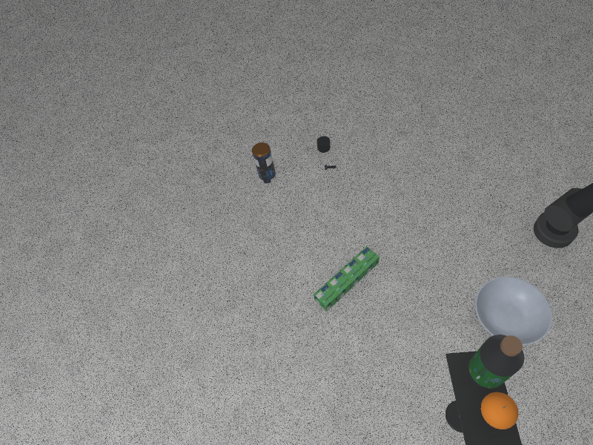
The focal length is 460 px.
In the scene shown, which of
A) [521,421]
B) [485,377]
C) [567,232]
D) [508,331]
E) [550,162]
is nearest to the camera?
[485,377]

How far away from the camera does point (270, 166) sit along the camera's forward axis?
1.358 m

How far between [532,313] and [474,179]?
0.417 meters

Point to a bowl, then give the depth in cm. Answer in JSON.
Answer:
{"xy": [514, 309], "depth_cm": 113.4}

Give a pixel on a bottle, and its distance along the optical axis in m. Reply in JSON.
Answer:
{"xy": [496, 361], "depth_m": 0.758}

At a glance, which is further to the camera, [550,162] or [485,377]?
[550,162]

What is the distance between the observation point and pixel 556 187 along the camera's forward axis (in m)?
1.308

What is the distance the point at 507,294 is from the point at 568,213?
241 millimetres

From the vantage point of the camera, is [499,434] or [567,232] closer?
[499,434]

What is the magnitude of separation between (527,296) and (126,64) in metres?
1.590

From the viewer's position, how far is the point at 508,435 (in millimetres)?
819

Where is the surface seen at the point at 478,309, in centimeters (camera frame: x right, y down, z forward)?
(43.7, 20.9, 111.2)

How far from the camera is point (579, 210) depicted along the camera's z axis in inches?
42.49

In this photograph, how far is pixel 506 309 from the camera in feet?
3.726

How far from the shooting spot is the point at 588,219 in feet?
4.083

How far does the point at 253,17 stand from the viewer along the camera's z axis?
1859 millimetres

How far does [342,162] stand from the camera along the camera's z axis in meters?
1.429

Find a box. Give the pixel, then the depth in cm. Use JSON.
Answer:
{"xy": [346, 278], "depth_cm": 118.3}

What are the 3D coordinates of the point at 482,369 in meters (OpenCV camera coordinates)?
(0.322, 0.254, 0.799)

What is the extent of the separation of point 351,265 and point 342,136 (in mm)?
480

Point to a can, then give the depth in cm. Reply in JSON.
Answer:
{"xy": [264, 162], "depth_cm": 132.9}
